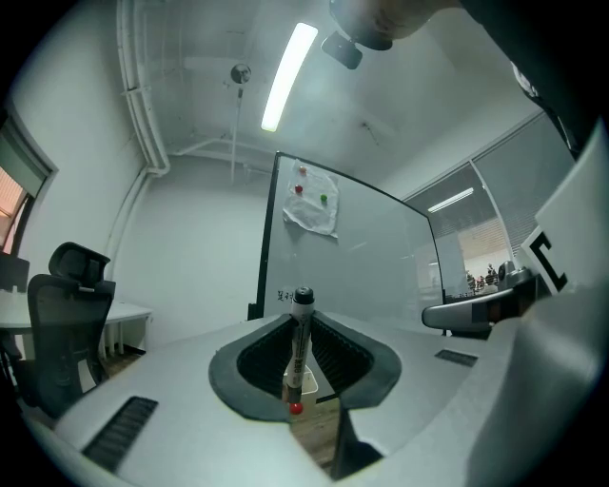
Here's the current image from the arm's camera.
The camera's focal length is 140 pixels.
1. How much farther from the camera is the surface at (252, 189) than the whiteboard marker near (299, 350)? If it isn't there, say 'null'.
7.5 feet.
